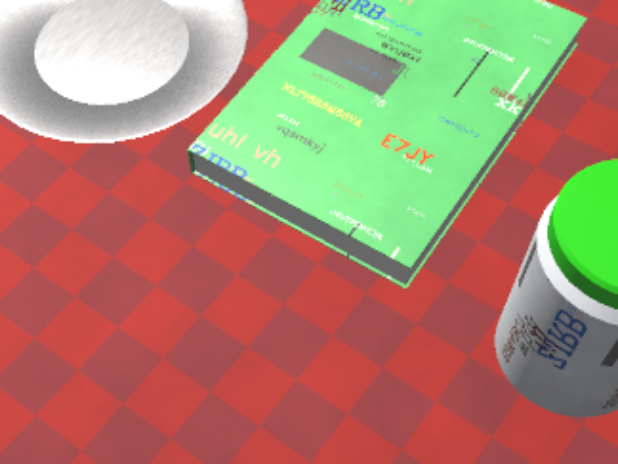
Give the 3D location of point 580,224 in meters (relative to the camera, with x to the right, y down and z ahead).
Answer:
(0.119, -0.003, 0.416)

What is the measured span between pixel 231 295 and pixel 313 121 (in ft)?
0.407

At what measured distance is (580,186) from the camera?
427 mm

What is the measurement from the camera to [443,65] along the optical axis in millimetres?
609

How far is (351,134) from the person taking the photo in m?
0.577

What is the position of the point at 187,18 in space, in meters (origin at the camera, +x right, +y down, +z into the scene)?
(-0.086, -0.151, 0.659)

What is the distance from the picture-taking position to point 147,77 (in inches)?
24.77

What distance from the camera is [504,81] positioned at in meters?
0.601

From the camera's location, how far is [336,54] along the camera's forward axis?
0.614m

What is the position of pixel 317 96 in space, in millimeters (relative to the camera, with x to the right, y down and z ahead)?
(5, -86, 594)

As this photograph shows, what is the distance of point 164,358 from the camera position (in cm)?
51.6

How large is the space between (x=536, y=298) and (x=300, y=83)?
23.3 cm

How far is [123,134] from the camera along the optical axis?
58.8 centimetres

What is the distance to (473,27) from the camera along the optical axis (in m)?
0.627
